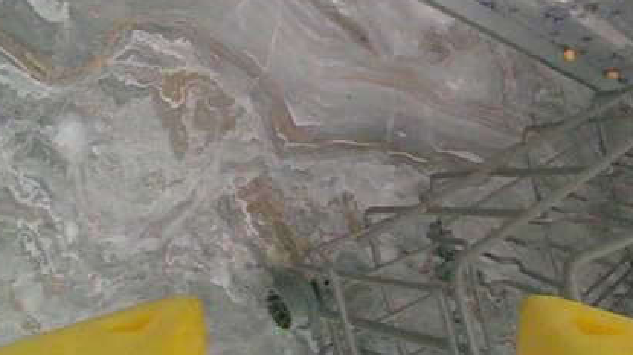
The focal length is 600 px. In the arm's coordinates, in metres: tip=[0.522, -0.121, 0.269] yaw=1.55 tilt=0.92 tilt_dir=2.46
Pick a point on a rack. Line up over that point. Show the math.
Rack: pixel (411, 297)
Going straight down, the gripper lands at: (39, 272)
Error right in the picture: about 0.241 m
Error up in the picture: about -0.024 m
Picture right, in the arm's axes = (cos(yaw), sin(yaw)) = (cos(1.55), sin(1.55)) = (0.021, 1.000)
Picture up, in the arm's axes = (-sin(yaw), cos(yaw)) = (-1.000, 0.021)
Move = error right * picture right + error up * picture up = 0.241 * (0.021, 1.000) + (-0.024) * (-1.000, 0.021) = (0.029, 0.240) m
Target = tip + move = (0.522, -0.121) + (0.029, 0.240) = (0.551, 0.119) m
Length of the move = sqrt(0.029^2 + 0.240^2) = 0.242 m
Lined up to begin with (within 0.02 m)? 0.242 >= 0.02, so no
